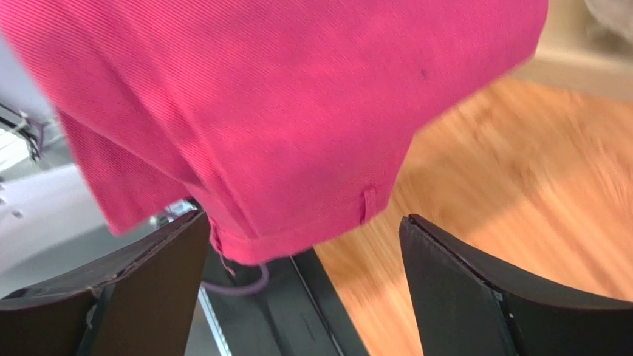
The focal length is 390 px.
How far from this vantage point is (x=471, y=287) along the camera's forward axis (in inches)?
3.38

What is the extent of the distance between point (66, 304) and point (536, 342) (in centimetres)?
7.7

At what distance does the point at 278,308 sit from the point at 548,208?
34.8 cm

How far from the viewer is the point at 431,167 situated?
20.30 inches

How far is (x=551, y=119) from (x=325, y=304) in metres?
0.371

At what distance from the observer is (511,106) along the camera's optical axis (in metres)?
0.525

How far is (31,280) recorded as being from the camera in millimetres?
558

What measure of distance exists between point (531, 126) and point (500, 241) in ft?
0.520

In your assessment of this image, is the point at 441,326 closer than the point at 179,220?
Yes

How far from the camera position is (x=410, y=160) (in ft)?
1.722

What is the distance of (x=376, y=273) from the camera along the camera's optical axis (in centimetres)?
48.1

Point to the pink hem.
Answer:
(285, 234)

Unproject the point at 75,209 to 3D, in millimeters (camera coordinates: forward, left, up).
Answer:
(329, 208, -28)

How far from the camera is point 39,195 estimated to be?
0.312 meters

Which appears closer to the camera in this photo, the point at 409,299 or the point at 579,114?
the point at 409,299

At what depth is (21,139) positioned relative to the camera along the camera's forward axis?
65.8 cm

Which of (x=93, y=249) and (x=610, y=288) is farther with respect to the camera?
(x=93, y=249)

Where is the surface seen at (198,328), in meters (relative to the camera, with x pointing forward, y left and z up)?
(0.490, 0.150, -0.192)
